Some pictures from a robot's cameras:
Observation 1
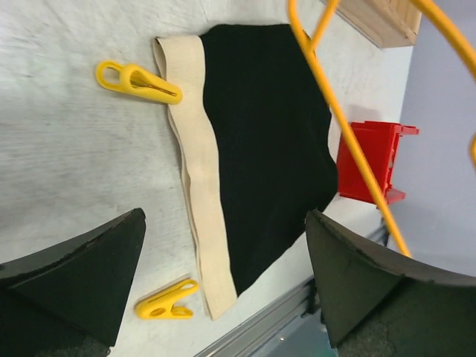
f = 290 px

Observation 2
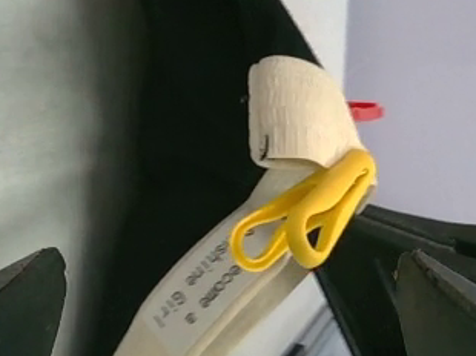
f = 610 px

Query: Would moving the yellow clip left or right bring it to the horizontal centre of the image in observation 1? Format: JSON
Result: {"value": "right"}
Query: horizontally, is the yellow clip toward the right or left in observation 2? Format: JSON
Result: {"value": "right"}
